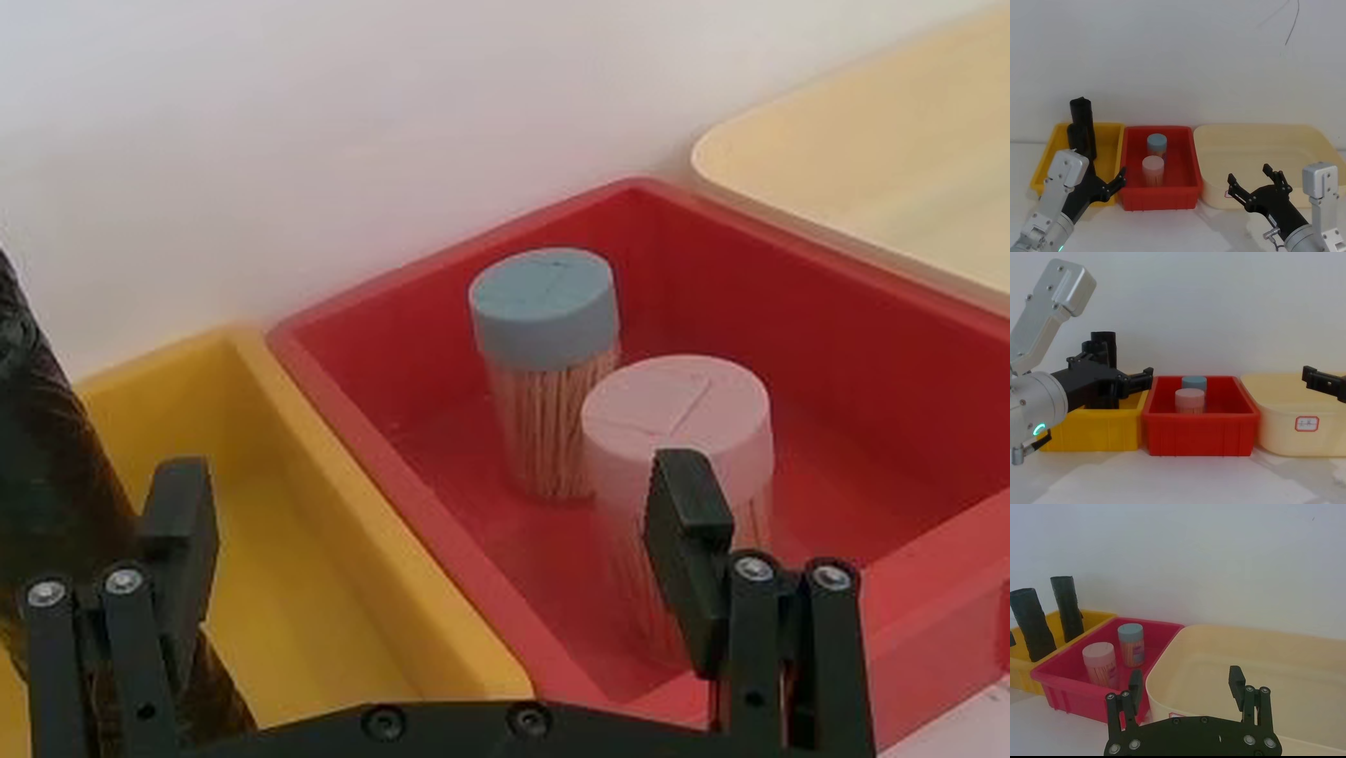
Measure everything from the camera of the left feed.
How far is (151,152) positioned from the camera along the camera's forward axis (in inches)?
14.22

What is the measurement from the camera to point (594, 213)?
45.5 centimetres

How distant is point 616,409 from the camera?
29.6 cm

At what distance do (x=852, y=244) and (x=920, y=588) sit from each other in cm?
16.5

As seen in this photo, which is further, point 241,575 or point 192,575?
point 241,575

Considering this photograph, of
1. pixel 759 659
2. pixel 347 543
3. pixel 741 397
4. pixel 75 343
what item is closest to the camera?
pixel 759 659

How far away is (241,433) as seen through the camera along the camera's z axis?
424mm

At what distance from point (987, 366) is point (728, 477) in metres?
0.102

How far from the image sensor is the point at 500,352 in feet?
1.177

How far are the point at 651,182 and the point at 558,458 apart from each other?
15.1cm

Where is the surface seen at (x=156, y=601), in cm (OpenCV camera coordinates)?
(-5.2, 3.3, 14.5)

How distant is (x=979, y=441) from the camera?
336mm

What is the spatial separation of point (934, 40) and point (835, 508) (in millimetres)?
292

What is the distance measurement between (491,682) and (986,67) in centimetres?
46.9

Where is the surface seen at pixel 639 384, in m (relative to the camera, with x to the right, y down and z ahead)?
(0.039, 0.002, 0.301)

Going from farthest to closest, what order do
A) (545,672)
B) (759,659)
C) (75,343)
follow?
(75,343) > (545,672) > (759,659)

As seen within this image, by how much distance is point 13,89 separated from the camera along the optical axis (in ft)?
1.081

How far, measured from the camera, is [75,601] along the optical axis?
0.143 metres

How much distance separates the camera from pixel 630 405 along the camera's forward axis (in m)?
0.295

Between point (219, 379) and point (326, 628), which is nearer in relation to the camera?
point (326, 628)

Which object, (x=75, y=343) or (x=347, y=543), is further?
(x=75, y=343)

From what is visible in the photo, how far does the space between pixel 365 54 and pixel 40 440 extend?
236 millimetres

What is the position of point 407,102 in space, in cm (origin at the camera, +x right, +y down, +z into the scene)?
(-3.9, -11.1, 40.7)
